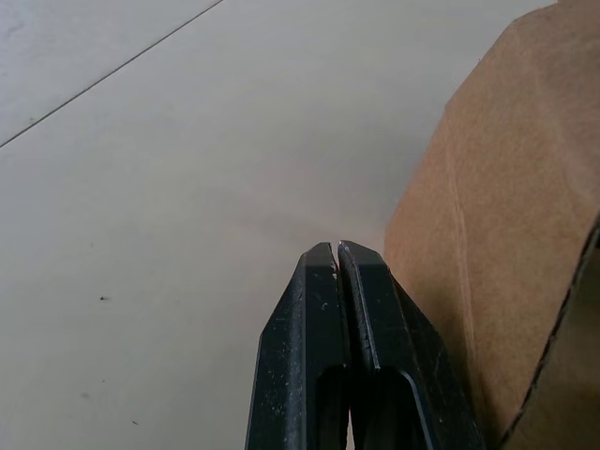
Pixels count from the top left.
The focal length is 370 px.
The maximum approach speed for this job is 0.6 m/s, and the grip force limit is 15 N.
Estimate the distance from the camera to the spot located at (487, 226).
7.1 centimeters
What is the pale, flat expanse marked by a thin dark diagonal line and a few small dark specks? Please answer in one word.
Floor
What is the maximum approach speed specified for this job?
The maximum approach speed is 0.6 m/s.
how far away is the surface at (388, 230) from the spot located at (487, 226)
6.7 centimeters
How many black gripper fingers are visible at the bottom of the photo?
Two fingers.
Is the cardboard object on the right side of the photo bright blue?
No, it is brown.
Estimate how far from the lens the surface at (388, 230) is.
13.7 centimeters
